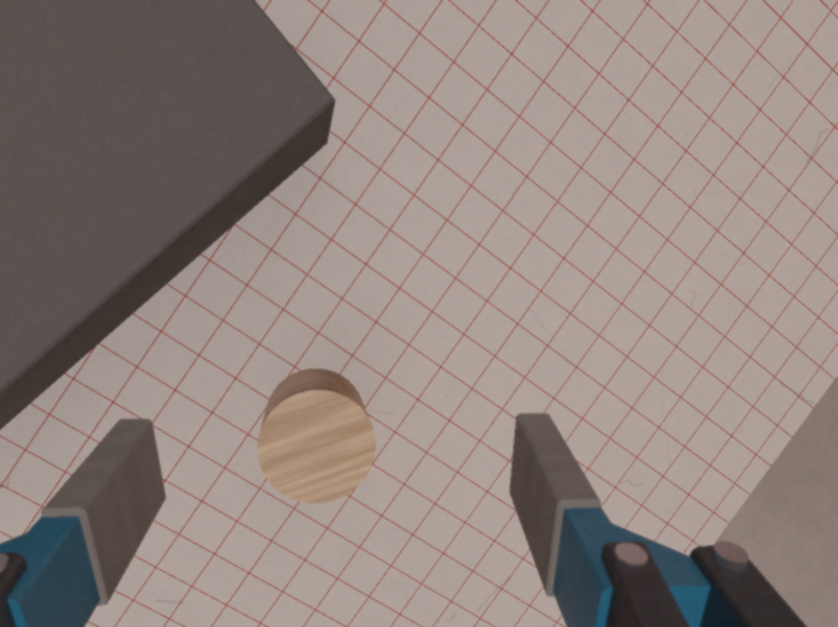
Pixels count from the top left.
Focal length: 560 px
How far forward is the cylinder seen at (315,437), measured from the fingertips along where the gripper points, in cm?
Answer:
2.9 centimetres
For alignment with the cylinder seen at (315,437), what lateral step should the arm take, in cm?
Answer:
left by 0.8 centimetres
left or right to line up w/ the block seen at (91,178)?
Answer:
left
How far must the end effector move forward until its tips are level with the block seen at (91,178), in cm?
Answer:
2.0 centimetres
